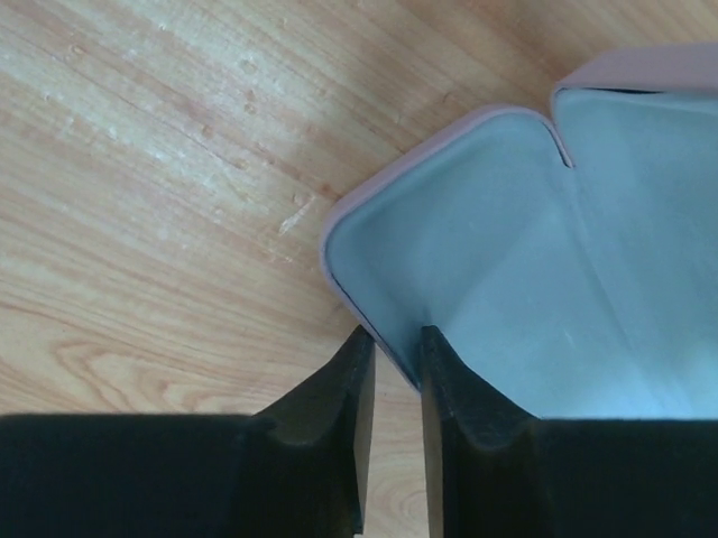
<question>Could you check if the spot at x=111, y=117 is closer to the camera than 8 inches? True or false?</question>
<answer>true</answer>
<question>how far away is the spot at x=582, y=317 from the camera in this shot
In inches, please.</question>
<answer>5.7 inches</answer>
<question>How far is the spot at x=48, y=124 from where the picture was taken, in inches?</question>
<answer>4.8 inches</answer>
